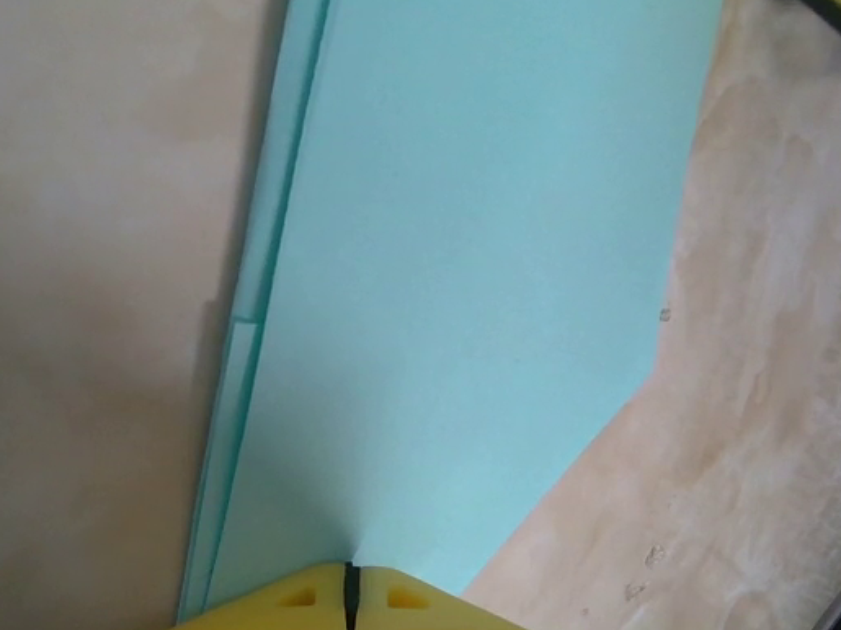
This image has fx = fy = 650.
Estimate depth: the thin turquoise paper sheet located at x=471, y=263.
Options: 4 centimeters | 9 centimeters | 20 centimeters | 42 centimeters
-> 9 centimeters
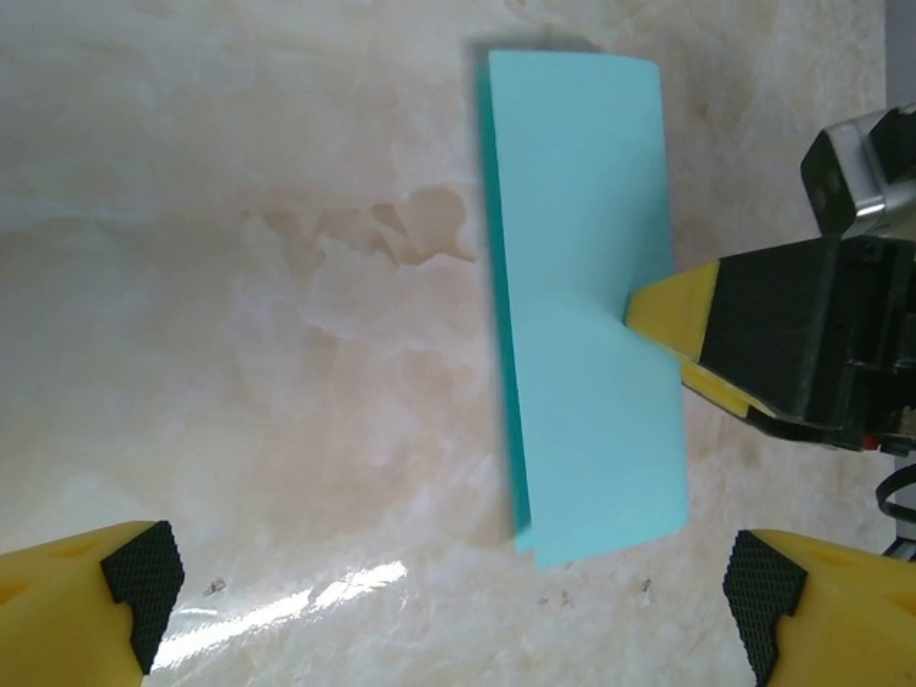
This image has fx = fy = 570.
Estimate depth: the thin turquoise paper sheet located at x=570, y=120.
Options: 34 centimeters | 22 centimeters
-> 22 centimeters
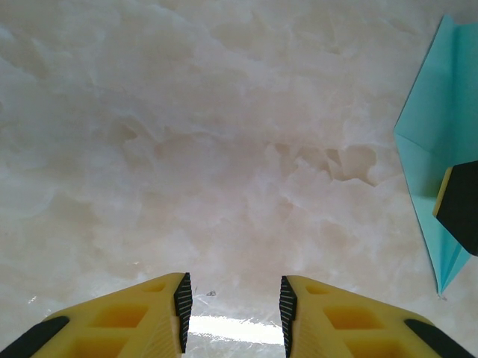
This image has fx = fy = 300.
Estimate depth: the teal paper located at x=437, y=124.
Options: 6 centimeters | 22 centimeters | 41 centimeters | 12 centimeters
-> 22 centimeters
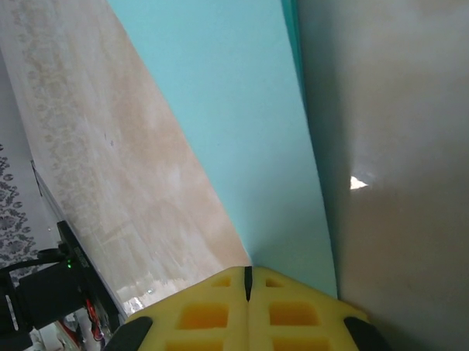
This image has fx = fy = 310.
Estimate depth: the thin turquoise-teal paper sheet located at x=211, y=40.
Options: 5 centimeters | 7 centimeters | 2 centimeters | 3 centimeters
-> 7 centimeters
